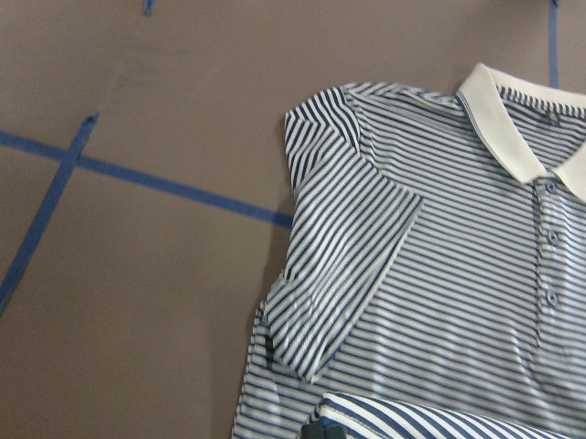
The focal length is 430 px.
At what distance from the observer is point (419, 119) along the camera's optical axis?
1.260 ft

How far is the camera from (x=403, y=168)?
362 millimetres

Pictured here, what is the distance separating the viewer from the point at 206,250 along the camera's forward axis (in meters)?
0.309

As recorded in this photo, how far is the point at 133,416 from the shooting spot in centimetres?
26.4

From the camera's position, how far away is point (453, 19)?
440mm

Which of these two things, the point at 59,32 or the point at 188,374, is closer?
the point at 188,374

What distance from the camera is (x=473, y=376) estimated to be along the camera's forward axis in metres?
0.308

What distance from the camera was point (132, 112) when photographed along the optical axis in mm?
337

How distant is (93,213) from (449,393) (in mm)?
283

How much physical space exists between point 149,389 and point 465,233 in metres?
0.263

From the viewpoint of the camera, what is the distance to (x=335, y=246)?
319 millimetres

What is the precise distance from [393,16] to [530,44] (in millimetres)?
154

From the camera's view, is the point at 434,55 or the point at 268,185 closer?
the point at 268,185

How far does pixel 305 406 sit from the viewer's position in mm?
282

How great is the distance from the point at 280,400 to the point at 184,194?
16.2 centimetres

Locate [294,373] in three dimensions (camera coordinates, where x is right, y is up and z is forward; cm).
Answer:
(0.1, -10.2, 28.7)

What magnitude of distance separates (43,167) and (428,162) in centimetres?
30.4

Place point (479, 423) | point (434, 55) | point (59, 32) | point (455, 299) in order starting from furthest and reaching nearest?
1. point (434, 55)
2. point (59, 32)
3. point (455, 299)
4. point (479, 423)

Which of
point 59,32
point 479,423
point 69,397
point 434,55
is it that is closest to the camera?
point 479,423

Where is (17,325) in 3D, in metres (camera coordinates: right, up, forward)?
(-0.176, -0.066, 0.270)

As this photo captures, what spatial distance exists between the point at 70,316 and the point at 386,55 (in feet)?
1.139

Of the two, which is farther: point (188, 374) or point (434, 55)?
point (434, 55)

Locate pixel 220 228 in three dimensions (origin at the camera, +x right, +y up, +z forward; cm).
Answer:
(-5.5, -0.5, 31.7)
